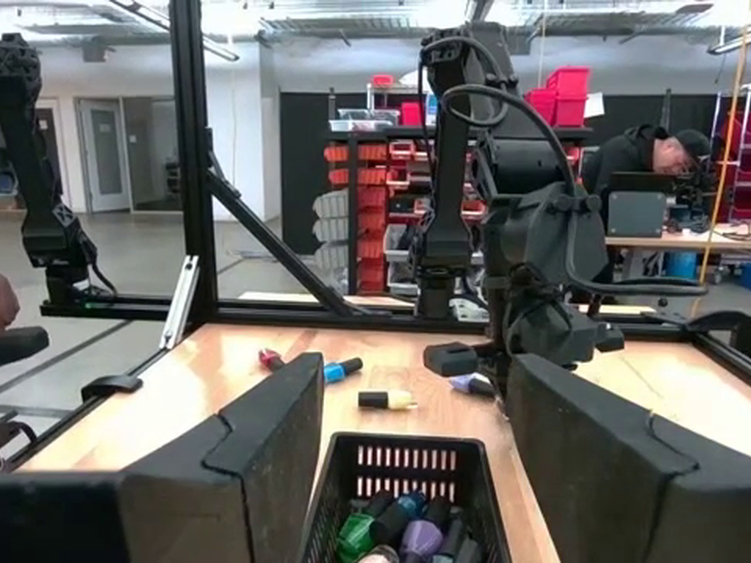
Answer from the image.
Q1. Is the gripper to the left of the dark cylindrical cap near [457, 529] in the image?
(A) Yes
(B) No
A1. A

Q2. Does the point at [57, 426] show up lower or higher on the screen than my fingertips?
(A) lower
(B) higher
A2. A

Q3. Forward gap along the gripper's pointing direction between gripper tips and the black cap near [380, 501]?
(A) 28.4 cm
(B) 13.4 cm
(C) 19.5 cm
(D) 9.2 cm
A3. C

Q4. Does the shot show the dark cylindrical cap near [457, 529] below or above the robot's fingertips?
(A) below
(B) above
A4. A

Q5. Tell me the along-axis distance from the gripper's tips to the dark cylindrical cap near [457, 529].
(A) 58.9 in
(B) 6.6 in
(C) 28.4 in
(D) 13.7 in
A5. B

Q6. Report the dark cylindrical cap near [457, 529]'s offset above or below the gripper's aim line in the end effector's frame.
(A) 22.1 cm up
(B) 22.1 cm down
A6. B

